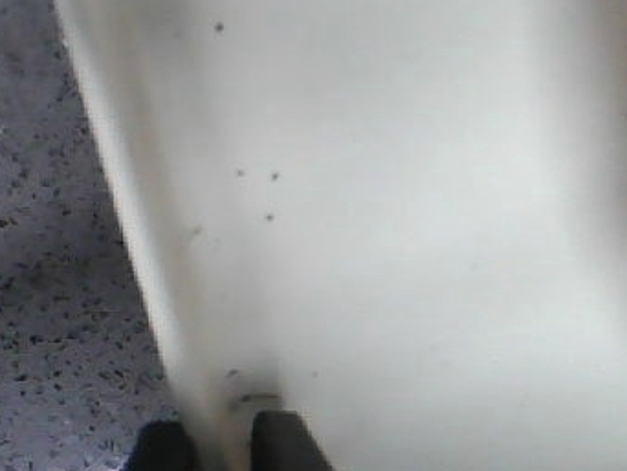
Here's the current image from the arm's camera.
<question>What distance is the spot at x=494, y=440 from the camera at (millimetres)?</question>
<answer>About 136 millimetres.</answer>
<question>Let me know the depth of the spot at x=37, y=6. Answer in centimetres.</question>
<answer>About 24.5 centimetres.</answer>
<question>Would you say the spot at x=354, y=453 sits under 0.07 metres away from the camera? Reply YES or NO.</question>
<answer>NO.</answer>
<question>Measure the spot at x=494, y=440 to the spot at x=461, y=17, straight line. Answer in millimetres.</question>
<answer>About 61 millimetres.</answer>
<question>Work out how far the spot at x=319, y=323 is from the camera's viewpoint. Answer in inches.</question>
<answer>About 5.1 inches.</answer>
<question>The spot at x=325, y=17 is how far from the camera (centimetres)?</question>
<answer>About 12.3 centimetres.</answer>
